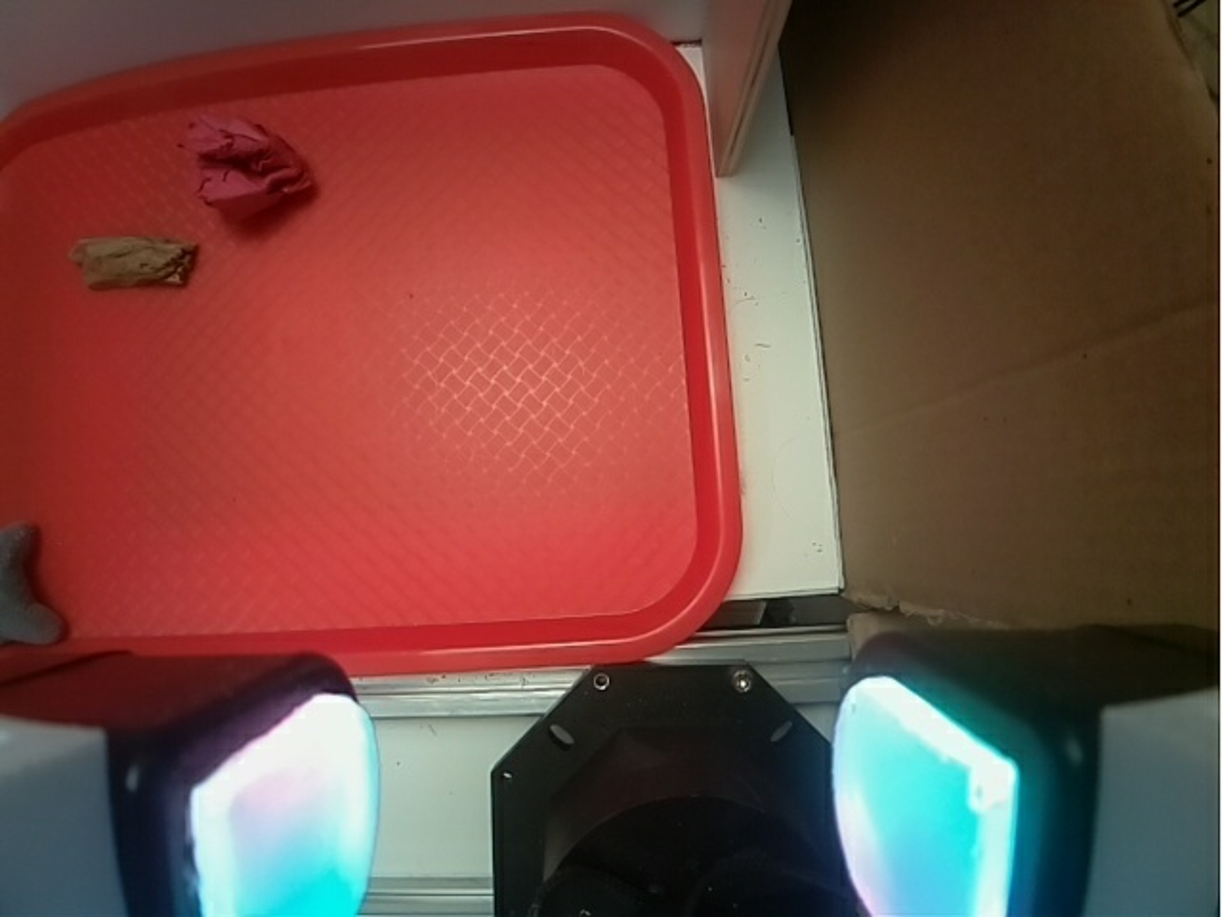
the wood chip at (132,260) measured width = 0.028 m.
the wood chip at (132,260) depth estimate = 0.331 m.
